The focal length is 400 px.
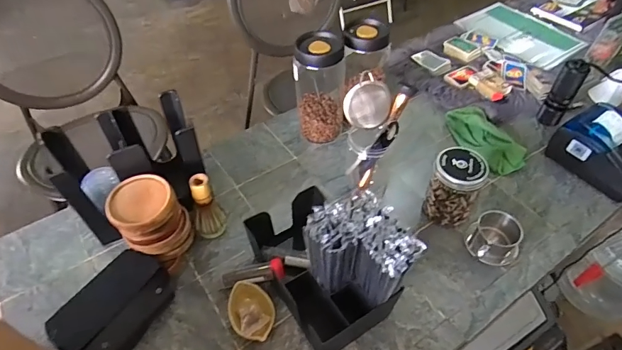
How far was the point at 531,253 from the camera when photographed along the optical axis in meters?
0.737

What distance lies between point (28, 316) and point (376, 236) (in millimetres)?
608

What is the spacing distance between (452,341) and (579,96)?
0.825 meters

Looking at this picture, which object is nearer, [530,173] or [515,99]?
[530,173]

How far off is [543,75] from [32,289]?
1.282 metres

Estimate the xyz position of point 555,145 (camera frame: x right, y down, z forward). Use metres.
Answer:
(0.531, -0.065, 0.866)

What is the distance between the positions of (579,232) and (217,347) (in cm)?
69.7

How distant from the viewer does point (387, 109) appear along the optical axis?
76.0cm

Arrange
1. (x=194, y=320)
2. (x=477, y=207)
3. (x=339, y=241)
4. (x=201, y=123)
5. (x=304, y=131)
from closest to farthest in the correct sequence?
(x=339, y=241) < (x=194, y=320) < (x=477, y=207) < (x=304, y=131) < (x=201, y=123)

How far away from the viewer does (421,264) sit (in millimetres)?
727

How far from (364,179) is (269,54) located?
2.707 feet

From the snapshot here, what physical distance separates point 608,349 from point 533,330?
3.102 ft

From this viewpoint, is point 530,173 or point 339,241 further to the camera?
point 530,173

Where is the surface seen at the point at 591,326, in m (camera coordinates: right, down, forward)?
(1.135, 0.615, 1.617)

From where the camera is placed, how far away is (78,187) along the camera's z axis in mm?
697

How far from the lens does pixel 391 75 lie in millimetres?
1131

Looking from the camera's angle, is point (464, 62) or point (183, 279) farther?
point (464, 62)

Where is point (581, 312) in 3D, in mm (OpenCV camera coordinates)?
(1111, 561, 1637)

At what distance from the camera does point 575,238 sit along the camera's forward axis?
764 mm

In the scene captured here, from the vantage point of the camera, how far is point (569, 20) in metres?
1.231

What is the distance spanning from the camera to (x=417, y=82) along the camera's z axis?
1072 mm

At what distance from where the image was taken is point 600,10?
1262 millimetres

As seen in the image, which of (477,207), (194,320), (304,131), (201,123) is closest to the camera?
(194,320)
